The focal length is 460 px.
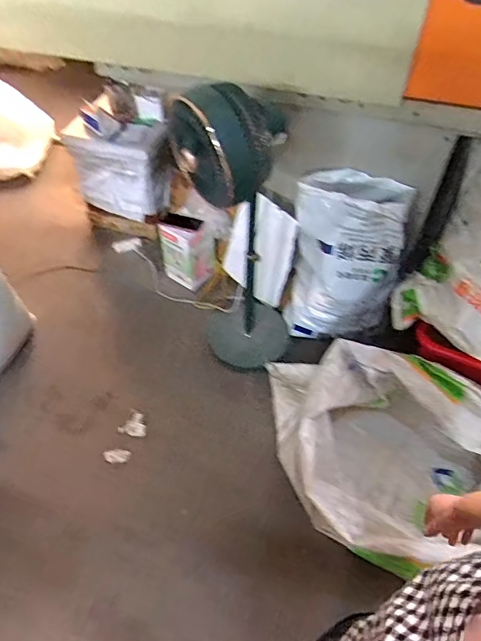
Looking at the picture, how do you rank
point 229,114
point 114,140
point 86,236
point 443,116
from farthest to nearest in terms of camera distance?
point 86,236, point 114,140, point 443,116, point 229,114

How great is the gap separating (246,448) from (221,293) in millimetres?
705

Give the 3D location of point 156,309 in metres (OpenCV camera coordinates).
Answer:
(-0.346, -0.045, 1.904)

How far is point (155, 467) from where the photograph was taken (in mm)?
1507

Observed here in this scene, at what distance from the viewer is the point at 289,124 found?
144.1 centimetres

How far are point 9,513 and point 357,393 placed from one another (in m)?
1.079

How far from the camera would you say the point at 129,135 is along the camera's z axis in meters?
1.936

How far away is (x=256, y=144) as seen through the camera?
3.476 feet

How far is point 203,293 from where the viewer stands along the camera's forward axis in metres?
1.922

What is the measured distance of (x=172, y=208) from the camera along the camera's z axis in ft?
6.588

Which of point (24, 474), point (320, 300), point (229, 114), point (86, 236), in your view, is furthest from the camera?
point (86, 236)

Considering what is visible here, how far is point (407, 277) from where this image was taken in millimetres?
1519

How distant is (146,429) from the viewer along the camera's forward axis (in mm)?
1583

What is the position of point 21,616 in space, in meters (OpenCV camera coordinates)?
(-0.564, 0.764, 1.197)

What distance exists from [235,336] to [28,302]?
0.867 metres

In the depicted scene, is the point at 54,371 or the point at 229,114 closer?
the point at 229,114

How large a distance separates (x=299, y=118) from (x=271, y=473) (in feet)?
3.632

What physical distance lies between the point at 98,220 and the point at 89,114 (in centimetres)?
46.1

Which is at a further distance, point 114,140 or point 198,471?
point 114,140

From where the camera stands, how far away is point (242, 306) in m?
1.855

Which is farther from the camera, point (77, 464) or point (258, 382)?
point (258, 382)

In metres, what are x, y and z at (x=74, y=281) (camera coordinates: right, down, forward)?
(-0.717, -0.170, 2.008)

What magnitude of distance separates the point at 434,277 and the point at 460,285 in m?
0.111
